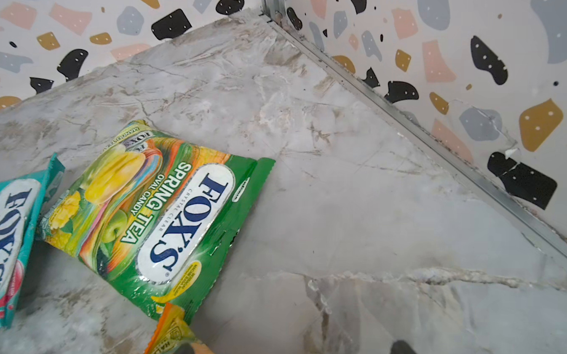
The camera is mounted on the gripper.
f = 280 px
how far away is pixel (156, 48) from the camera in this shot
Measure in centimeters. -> around 43.3 cm
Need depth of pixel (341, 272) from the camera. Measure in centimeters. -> around 19.4 cm
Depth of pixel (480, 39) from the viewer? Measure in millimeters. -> around 237 mm
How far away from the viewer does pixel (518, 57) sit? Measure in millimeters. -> around 218 mm
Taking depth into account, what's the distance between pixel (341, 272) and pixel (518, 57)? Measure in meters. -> around 0.206 m
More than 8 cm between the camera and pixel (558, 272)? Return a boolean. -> true
